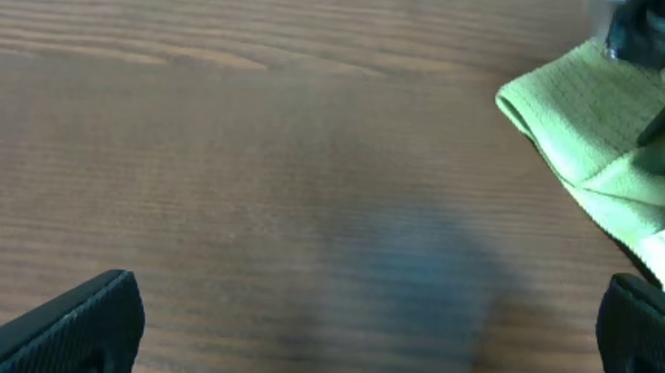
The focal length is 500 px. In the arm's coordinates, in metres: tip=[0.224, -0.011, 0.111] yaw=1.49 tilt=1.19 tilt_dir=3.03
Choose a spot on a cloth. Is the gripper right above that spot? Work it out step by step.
Cloth: at (583, 104)
Where the gripper would land: below the picture
Error right in the picture ≈ 0.146 m
Error up in the picture ≈ 0.179 m
Picture right, in the arm's axes = (cos(yaw), sin(yaw)) = (cos(1.49), sin(1.49)) = (0.081, 0.997)
Picture up, in the arm's axes = (-sin(yaw), cos(yaw)) = (-0.997, 0.081)
Move = error right × picture right + error up × picture up = 0.146 × (0.081, 0.997) + 0.179 × (-0.997, 0.081) = (-0.167, 0.160) m
Goal = tip + move = (0.224, -0.011) + (-0.167, 0.160) = (0.057, 0.149) m
Distance to move = √((-0.167)² + 0.160²) = 0.231 m
Lined up (within 0.02 m)? 0.231 ≥ 0.02, so no
